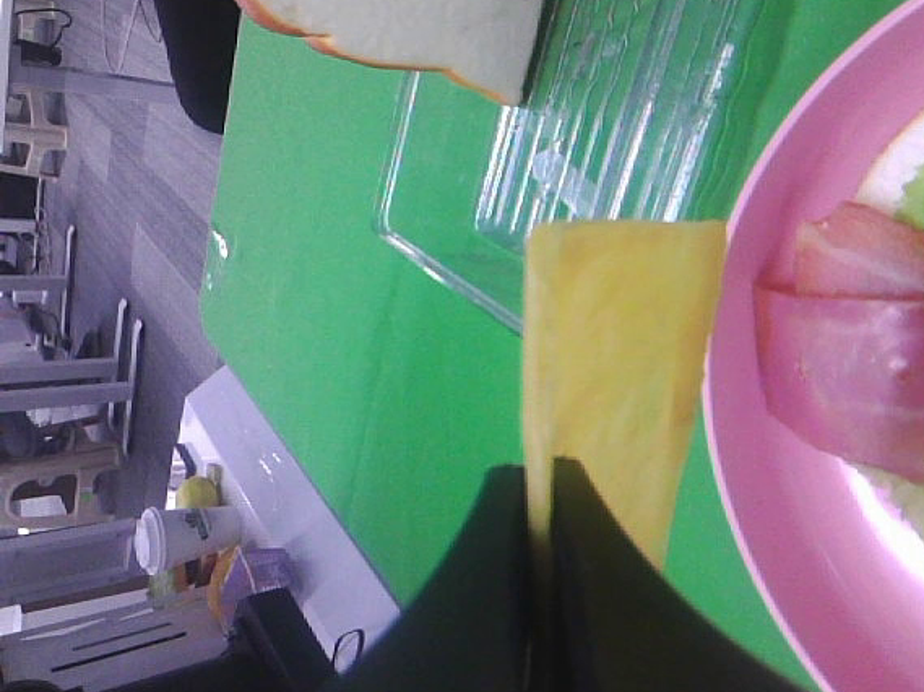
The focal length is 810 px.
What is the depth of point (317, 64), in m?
0.50
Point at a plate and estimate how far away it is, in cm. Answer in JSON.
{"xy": [897, 648], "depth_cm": 21.9}
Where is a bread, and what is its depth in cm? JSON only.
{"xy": [457, 13], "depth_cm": 31.5}
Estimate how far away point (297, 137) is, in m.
0.52
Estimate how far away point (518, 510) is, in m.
0.10
